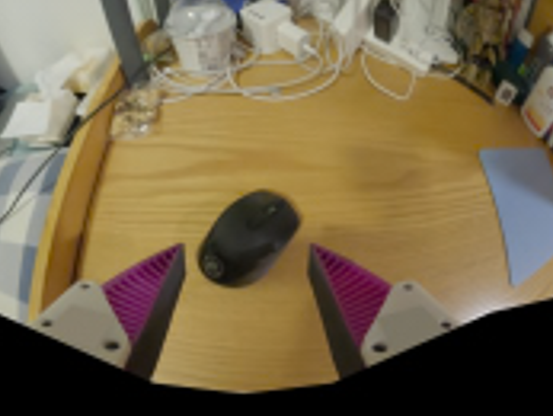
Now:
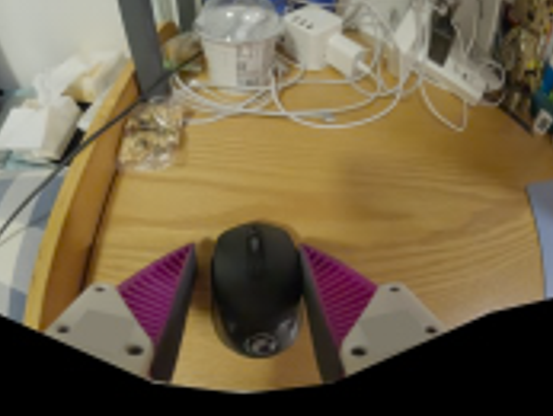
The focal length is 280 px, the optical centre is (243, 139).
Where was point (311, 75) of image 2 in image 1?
[265, 57]
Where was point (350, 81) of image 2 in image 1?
[297, 61]
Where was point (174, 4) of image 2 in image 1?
[152, 5]
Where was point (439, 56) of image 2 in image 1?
[384, 34]
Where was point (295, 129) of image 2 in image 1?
[247, 102]
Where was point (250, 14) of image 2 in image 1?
[207, 13]
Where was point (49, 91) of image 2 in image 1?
[50, 85]
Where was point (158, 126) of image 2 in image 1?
[139, 105]
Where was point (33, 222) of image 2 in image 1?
[43, 190]
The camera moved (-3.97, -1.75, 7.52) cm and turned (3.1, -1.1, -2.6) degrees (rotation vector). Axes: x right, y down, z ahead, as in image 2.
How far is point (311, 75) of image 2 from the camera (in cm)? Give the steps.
In image 1: (265, 57)
Lens distortion: small
With the camera's turn undone = (265, 57) rotated by (-3.1, 1.1, 2.6) degrees = (273, 74)
Disparity in x = 273 - 311 = -38 px
Pixels from centre = 273 - 243 = 30 px
Depth = (focal length * move right - pixels from centre * move ahead) / disparity = (280 * (-3.97) - 30 * 7.52) / (-38) = (-1111.6 - 225.6) / (-38) = -1337.2 / (-38) = 35.2 cm
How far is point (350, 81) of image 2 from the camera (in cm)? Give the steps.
In image 1: (297, 61)
Lens distortion: too large to triangulate
Estimated depth ~ 33.0 cm
